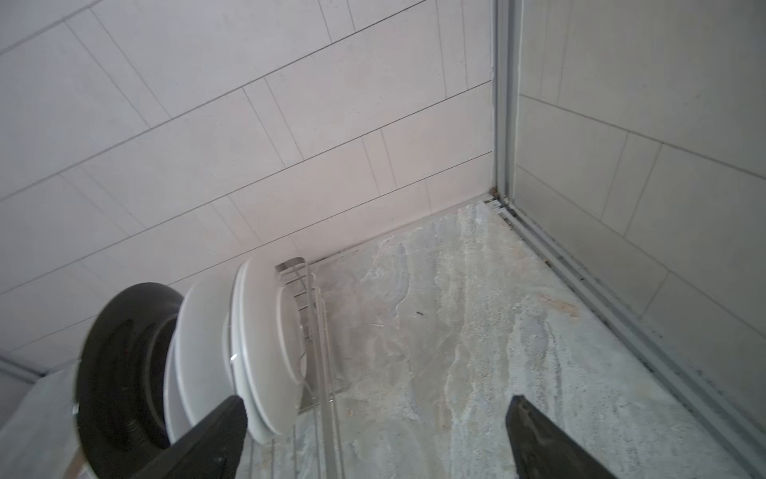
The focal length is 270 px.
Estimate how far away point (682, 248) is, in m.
0.289
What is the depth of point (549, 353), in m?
0.329
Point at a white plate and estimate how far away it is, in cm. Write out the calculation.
Position in the image: (264, 308)
Edge pixels: (250, 259), (293, 423)
Size in the image = sqrt((293 - 250)**2 + (423 - 259)**2) = 170 px
Actual size ~ 17.9 cm
Depth = focal length * actual size / size in the image = 270 * 17.9 / 170 = 28.4 cm
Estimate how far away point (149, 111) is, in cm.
41.0
